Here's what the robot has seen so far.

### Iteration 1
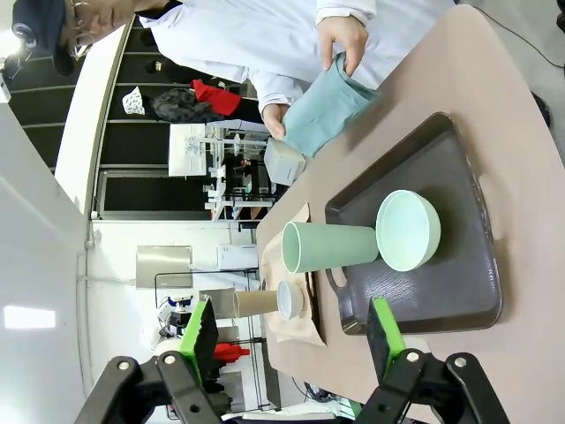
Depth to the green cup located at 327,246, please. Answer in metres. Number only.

0.51

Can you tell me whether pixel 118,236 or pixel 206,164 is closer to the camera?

pixel 206,164

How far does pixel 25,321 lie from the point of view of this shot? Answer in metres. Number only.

2.14


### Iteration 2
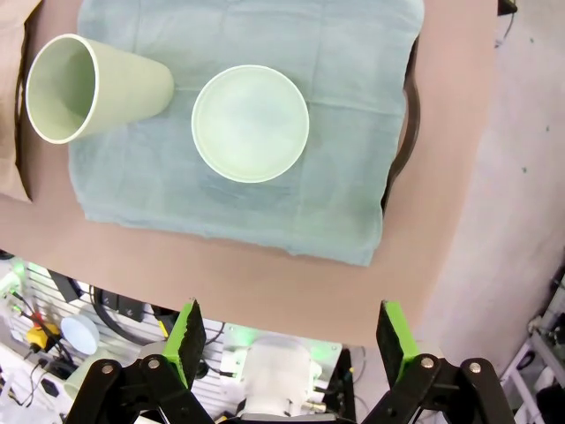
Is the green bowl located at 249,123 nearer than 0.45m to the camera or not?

yes

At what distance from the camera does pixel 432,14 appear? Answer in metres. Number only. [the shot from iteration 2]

0.29

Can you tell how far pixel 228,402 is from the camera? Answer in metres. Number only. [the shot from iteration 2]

0.72

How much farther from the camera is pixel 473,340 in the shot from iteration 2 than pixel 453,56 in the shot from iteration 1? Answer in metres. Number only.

1.10

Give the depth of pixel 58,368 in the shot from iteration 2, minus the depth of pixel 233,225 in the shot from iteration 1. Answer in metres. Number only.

-4.12

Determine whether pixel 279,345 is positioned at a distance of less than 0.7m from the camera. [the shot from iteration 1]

no

